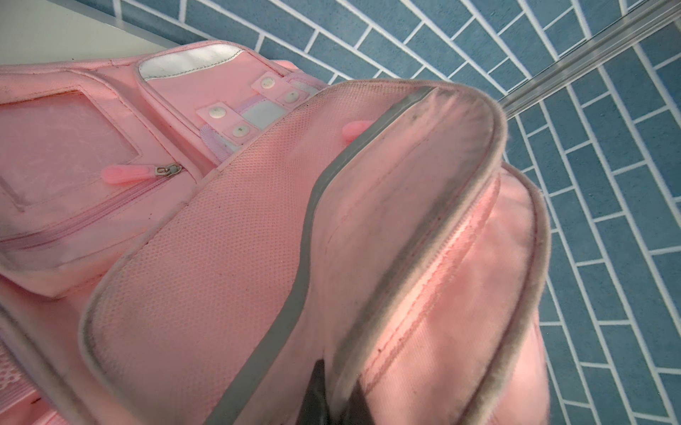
The z-distance from the camera to point (215, 278) is 13.3 cm.
Along the camera's viewing axis, the student bag @ (220, 257) is 13.8 cm out.
Between point (240, 122) and point (228, 276), the lens is nearest to point (228, 276).
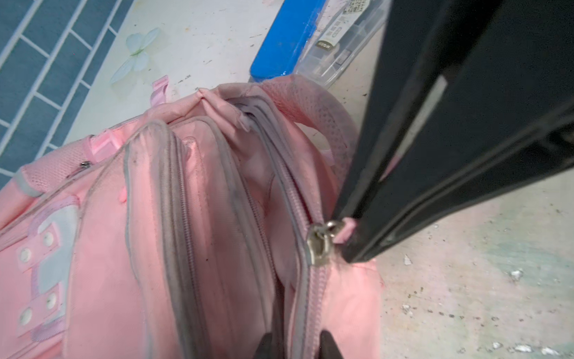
The z-distance from the camera to point (550, 358) is 11.9 cm.
Along the camera's viewing axis, point (165, 74) is 37.6 cm out.
Between point (37, 235) and point (428, 323), the lens is nearest to point (428, 323).
